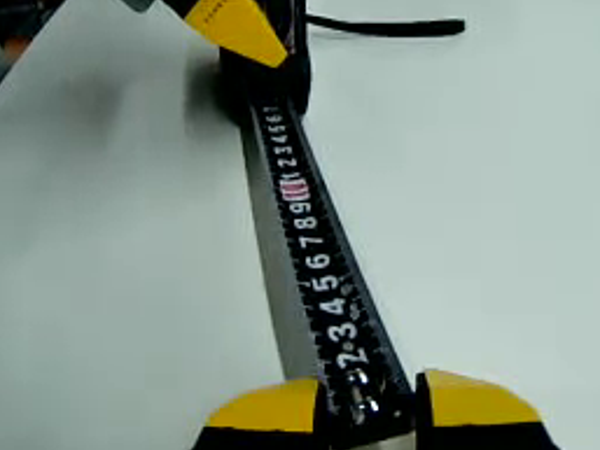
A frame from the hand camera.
Prompt: What's the as-the-crow-flies distance from the blade at pixel (311, 266) to the spot at pixel (234, 8)?
Response: around 5.2 in

Prompt: What's the as-the-crow-flies distance from the spot at pixel (447, 346) to the spot at pixel (239, 162)?
Response: around 5.2 in

Prompt: What's the as-the-crow-flies distance from the spot at pixel (370, 22) to the spot at pixel (290, 197)?
Response: around 9.6 in

Prompt: What's the as-the-crow-flies distance from the spot at pixel (535, 402) to the spot at pixel (117, 199)?
Response: around 7.4 in

Prompt: Relative to the camera, is the blade at pixel (311, 266) nearer than the spot at pixel (290, 197)? Yes or no?
Response: yes

Prompt: Estimate depth: the spot at pixel (117, 199).
Response: around 8.5 in

Prompt: Work out how far the spot at pixel (234, 8) is from the camera's viewpoint.
Response: around 8.5 in

